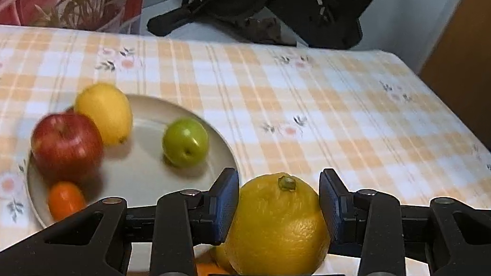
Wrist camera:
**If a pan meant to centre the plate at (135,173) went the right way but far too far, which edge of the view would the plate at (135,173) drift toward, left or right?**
Right

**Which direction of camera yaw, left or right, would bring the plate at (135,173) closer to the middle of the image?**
Left

